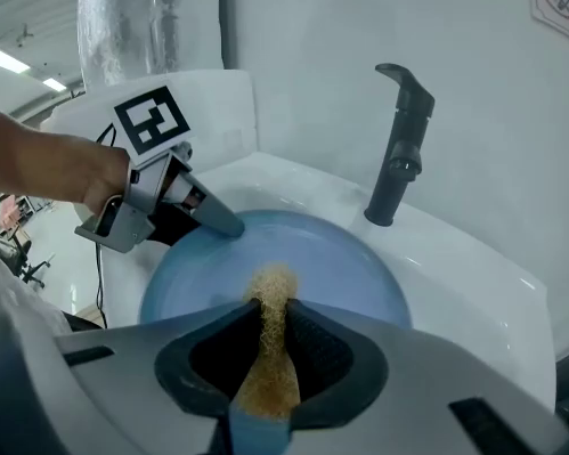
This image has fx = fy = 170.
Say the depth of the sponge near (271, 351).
approx. 10.2 cm
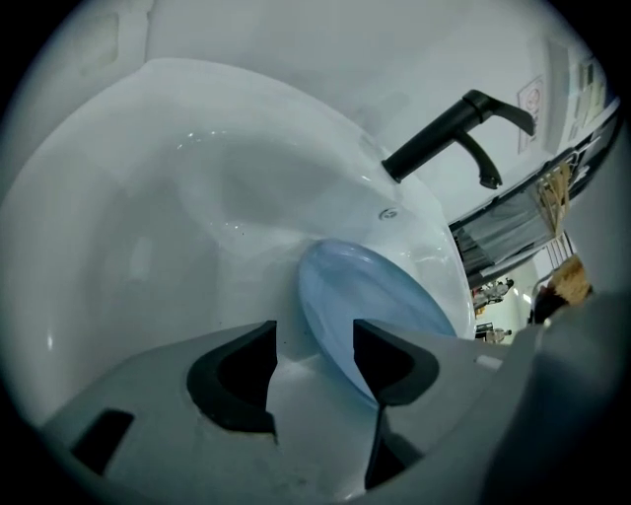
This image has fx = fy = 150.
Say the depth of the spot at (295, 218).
approx. 16.9 cm
